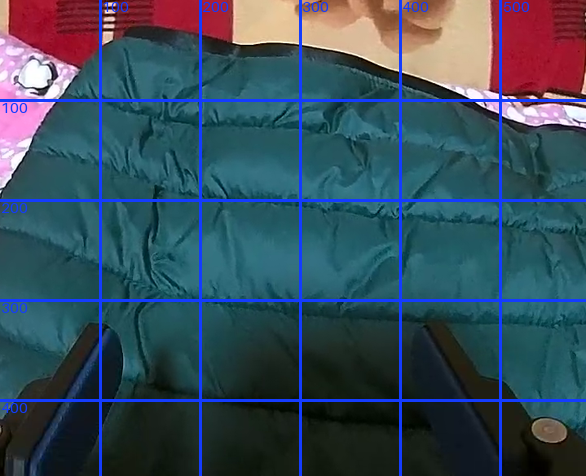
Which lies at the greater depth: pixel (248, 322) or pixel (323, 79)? pixel (323, 79)
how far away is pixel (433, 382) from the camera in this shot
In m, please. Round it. 0.10
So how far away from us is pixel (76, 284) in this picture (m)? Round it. 0.17
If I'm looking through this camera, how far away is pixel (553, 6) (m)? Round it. 0.44
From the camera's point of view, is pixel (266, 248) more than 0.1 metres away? Yes.
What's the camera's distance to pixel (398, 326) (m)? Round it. 0.16
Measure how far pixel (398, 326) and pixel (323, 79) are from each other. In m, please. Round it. 0.12
